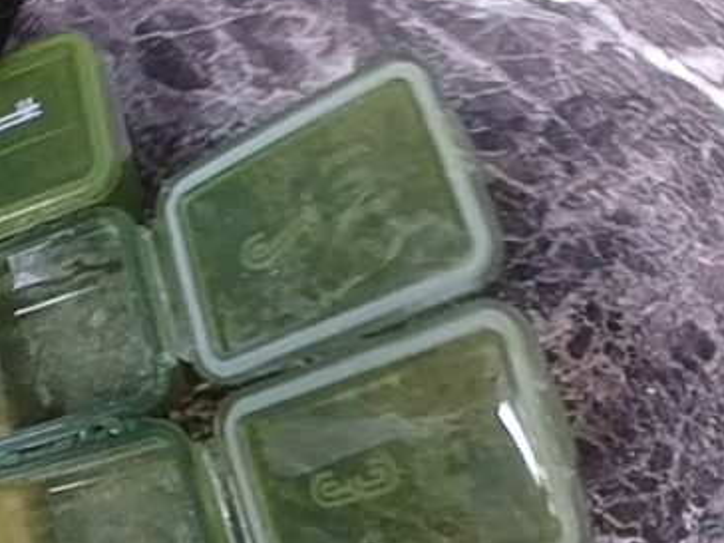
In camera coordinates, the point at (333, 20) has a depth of 119 mm.
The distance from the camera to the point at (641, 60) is 121 mm.
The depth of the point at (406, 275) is 73 mm.
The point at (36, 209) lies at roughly 84 mm from the camera.
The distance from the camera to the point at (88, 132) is 87 mm.
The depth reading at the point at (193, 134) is 113 mm.
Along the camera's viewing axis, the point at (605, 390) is 105 mm out.
